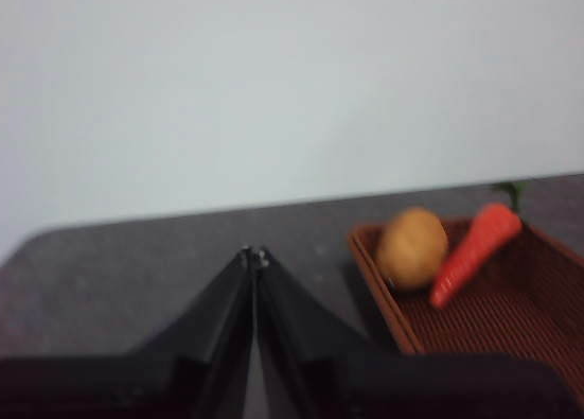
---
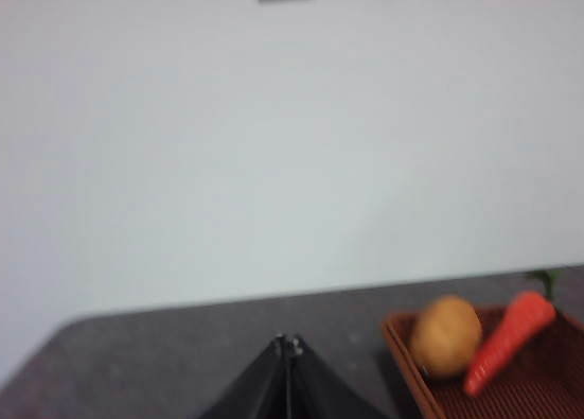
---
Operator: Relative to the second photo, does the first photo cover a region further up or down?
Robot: down
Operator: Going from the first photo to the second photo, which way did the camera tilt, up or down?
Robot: up
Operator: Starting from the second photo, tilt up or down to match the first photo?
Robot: down
